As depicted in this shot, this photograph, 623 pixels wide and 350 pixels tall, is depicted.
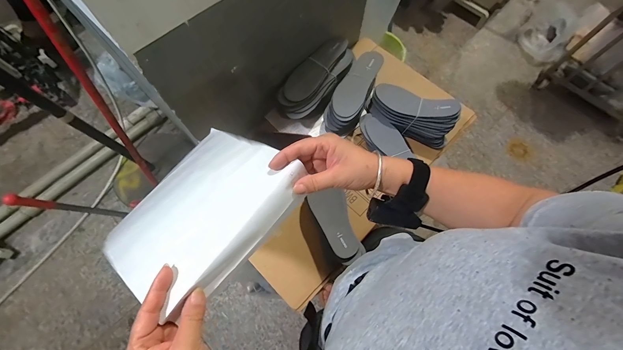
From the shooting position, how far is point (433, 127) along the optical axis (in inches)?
27.32

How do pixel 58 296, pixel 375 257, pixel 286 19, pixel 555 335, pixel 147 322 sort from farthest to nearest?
pixel 58 296 → pixel 286 19 → pixel 375 257 → pixel 147 322 → pixel 555 335

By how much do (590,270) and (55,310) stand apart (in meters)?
1.678

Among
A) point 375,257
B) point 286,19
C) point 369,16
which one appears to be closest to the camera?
point 375,257

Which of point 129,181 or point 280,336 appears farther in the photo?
point 129,181

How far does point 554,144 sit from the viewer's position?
148.5cm

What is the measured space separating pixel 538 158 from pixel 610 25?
864 millimetres

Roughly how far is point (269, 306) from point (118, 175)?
980 mm

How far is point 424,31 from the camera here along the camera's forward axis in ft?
6.222

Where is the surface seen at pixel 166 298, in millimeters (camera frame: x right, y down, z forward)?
(-143, 122, 263)

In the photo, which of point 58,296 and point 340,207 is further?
point 58,296

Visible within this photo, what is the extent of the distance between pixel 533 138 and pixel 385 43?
1004 mm

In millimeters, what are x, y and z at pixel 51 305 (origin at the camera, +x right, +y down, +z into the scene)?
(-1111, 558, 1140)

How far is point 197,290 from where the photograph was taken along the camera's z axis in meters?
0.273

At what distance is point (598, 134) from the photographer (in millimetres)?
1474

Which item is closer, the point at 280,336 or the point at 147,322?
the point at 147,322

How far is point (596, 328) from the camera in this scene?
0.485ft

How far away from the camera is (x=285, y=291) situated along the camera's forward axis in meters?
0.628

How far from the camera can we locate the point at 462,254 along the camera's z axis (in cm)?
22.9

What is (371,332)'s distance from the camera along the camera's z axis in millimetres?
227

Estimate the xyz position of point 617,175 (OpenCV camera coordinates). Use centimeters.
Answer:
(159.2, 0.3, 138.7)

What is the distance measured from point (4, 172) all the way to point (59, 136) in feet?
1.066

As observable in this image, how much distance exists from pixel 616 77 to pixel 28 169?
3.094 meters
